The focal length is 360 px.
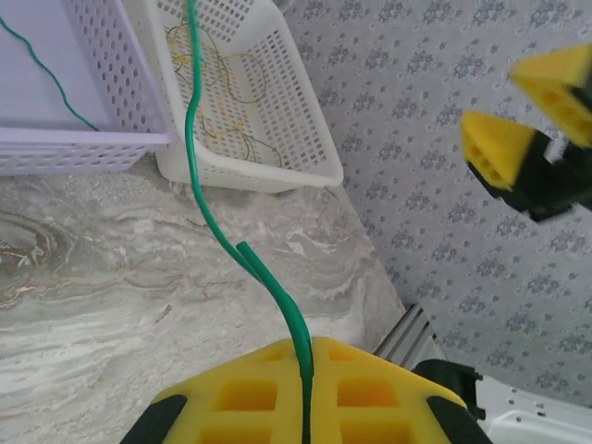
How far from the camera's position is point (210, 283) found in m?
0.402

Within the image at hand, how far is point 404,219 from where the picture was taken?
2.473ft

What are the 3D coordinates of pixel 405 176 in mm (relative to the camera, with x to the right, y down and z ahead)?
(213, -94, 735)

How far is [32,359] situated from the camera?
0.261 metres

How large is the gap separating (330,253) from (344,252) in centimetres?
4.3

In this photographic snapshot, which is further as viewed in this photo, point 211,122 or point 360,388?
point 211,122

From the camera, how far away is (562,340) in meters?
0.638

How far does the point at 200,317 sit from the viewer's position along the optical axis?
376mm

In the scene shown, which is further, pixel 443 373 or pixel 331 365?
pixel 443 373

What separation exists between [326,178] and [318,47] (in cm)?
44.6

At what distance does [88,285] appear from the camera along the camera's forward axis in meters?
0.309

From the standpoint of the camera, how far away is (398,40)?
0.691 m

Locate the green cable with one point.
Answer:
[278, 293]

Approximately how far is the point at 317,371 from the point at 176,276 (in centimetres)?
33.2

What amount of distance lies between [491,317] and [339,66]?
1.950 ft

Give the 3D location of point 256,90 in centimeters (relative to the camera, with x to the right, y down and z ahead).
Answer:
(-7.2, -21.9, 59.8)

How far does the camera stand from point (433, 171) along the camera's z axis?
0.704 metres

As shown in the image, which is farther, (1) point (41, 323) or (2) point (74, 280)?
(2) point (74, 280)
